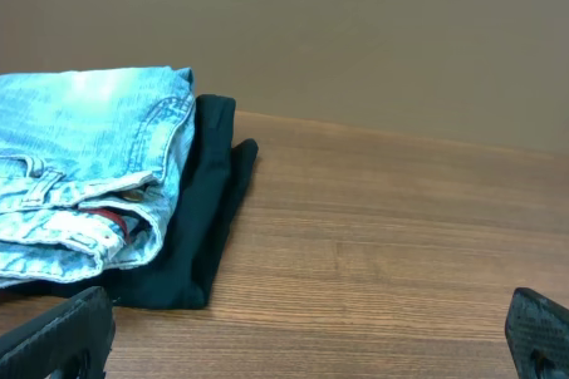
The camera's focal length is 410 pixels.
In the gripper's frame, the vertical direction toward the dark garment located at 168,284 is down.
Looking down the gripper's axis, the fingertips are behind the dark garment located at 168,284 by 14.6 cm.
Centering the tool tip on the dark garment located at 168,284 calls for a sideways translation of 10.0 cm left.
